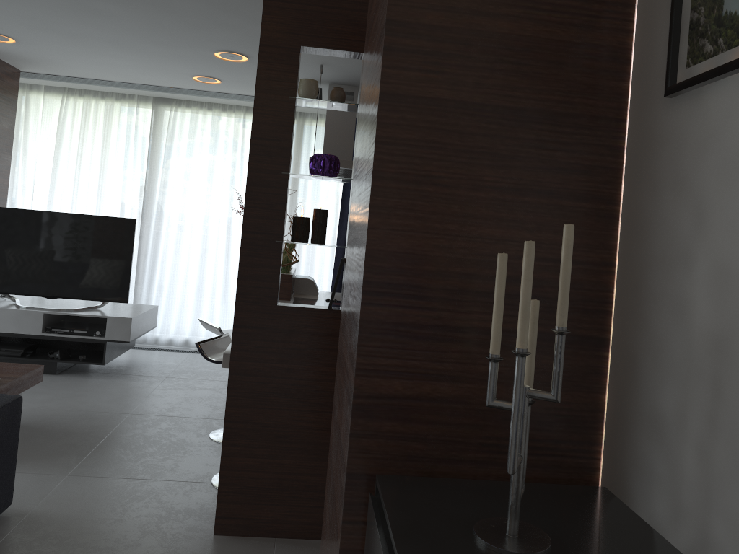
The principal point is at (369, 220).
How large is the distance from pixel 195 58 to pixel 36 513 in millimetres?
3295

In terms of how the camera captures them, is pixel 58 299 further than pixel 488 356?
Yes

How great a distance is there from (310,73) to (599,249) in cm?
419

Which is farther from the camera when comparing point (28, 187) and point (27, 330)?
point (28, 187)

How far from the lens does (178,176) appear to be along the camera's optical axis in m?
6.64

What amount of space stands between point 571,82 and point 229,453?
221cm

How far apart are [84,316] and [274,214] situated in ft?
10.0

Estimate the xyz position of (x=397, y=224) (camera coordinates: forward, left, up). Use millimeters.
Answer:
(1064, -46, -8)

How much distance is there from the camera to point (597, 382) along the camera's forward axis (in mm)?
1089

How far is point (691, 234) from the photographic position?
0.89 metres

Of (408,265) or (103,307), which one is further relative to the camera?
(103,307)

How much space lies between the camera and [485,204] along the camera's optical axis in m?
1.08

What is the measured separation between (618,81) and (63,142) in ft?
21.5

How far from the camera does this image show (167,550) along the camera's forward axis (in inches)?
99.0

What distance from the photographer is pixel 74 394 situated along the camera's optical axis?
179 inches

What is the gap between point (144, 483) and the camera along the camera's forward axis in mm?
3133

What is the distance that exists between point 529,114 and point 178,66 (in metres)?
4.61

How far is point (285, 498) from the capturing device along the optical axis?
2702 mm

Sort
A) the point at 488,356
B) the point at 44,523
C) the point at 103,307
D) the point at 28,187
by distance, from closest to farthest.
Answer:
the point at 488,356 → the point at 44,523 → the point at 103,307 → the point at 28,187

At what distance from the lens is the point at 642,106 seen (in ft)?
3.48

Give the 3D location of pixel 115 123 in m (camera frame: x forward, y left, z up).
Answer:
(6.64, 2.65, 1.00)

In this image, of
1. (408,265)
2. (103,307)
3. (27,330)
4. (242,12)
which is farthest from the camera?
(103,307)

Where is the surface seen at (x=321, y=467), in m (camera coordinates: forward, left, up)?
(2.72, 0.20, -1.06)
